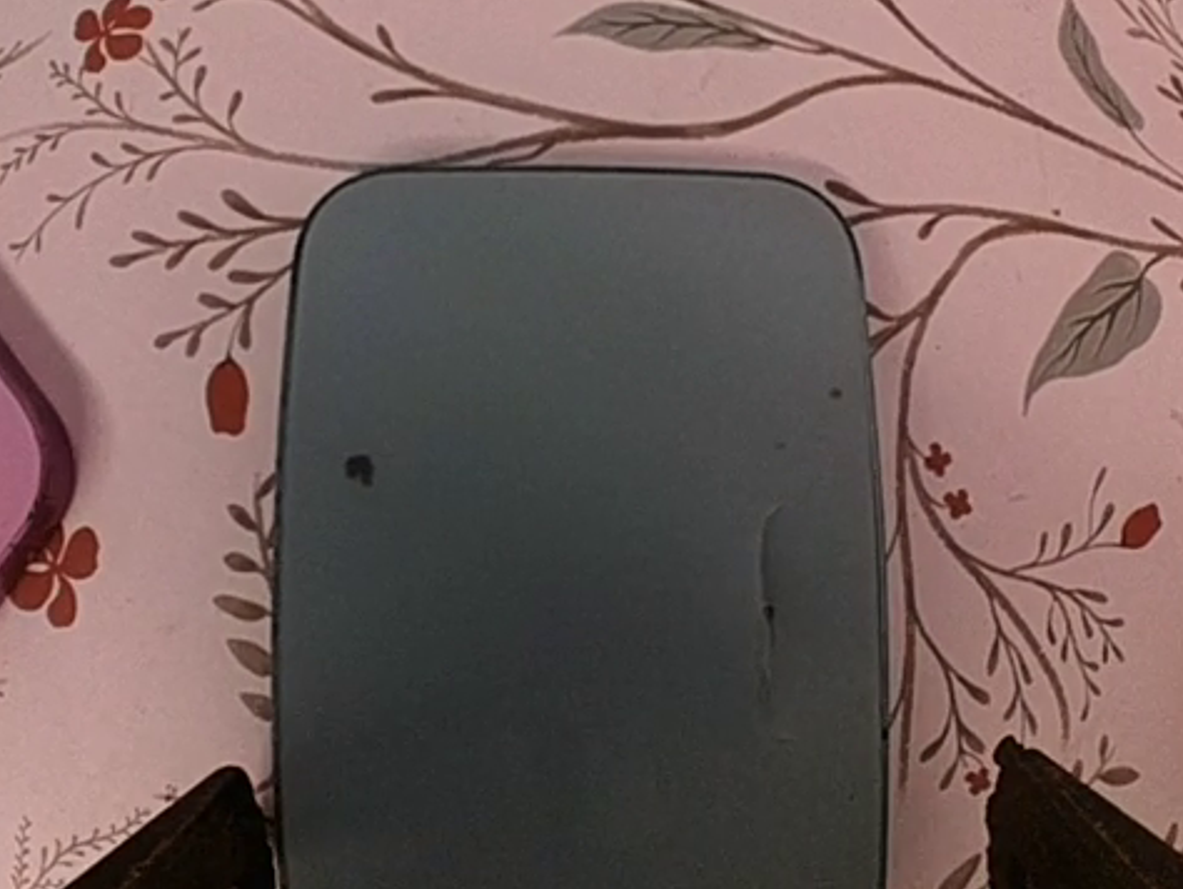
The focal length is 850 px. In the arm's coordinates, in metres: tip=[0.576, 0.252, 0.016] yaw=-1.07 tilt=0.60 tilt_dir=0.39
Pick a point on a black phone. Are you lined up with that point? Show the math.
Black phone: at (582, 620)
Where the gripper would land if lowered vertically: (628, 820)
Offset right in the image ~ -0.005 m
Offset up in the image ~ 0.026 m
Image right, in the arm's axes = (cos(yaw), sin(yaw)) = (cos(-1.07), sin(-1.07)) = (0.480, -0.877)
Image up, in the arm's axes = (-sin(yaw), cos(yaw)) = (0.877, 0.480)
Move = offset right * image right + offset up * image up = -0.005 * (0.480, -0.877) + 0.026 * (0.877, 0.480) = (0.020, 0.017) m
New position = tip + move = (0.576, 0.252) + (0.020, 0.017) = (0.596, 0.269) m
Length of the move = sqrt(0.020**2 + 0.017**2) = 0.026 m
Lined up (within 0.02 m)? 0.026 >= 0.02, so no
